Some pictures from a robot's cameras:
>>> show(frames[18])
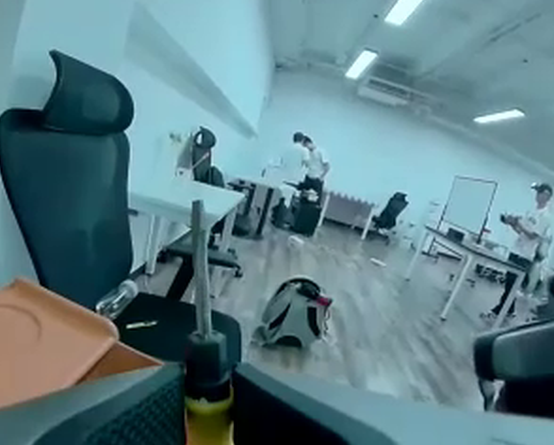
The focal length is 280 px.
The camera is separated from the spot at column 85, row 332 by 20.3 cm.
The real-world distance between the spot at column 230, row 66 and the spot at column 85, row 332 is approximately 241.6 cm.
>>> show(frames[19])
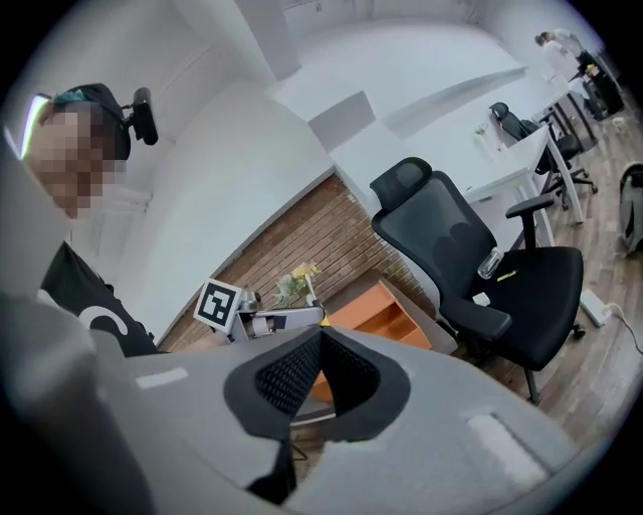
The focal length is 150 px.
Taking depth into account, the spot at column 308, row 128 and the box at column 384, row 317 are 92.9 cm apart.
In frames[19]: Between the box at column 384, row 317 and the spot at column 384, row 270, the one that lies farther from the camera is the spot at column 384, row 270.
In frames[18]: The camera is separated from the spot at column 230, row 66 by 217.5 cm.
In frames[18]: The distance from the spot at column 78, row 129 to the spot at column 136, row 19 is 67.7 cm.
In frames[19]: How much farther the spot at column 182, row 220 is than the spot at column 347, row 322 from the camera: 66.7 cm.
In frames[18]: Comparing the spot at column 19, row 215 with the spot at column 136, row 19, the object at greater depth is the spot at column 136, row 19.
